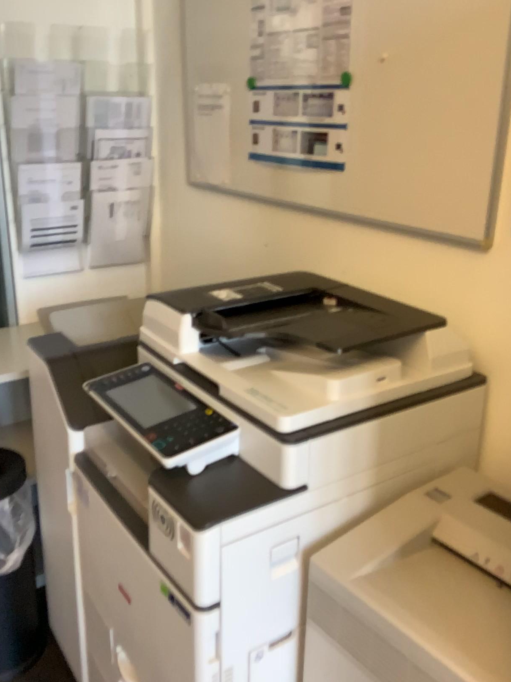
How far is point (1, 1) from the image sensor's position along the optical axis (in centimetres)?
203

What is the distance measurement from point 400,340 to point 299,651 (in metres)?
0.60

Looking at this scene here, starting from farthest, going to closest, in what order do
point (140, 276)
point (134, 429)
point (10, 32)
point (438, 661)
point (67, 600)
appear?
point (140, 276), point (10, 32), point (67, 600), point (134, 429), point (438, 661)

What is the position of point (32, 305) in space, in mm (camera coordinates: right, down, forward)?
(-779, -123, 2323)

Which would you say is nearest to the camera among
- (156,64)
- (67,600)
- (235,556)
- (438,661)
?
(438,661)

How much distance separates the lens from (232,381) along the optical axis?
4.16ft

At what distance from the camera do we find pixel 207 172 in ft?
7.13

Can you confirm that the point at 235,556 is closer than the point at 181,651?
Yes

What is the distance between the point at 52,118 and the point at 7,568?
136cm

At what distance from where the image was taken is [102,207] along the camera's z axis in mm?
2348

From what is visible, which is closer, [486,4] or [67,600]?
[486,4]

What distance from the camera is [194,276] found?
2.39 meters

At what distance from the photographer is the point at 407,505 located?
124cm

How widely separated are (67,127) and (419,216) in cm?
128

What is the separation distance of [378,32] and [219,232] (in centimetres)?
90

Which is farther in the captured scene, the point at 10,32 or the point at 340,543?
the point at 10,32

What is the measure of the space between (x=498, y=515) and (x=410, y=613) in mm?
298

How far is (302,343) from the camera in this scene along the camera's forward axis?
51.6 inches

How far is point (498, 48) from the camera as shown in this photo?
1.21 meters

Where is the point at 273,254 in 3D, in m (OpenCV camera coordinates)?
(0.05, -0.26, 1.99)

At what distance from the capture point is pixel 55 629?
6.48 ft

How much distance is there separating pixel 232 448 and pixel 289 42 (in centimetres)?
108

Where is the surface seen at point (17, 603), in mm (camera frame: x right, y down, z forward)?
(-670, 737, 1902)
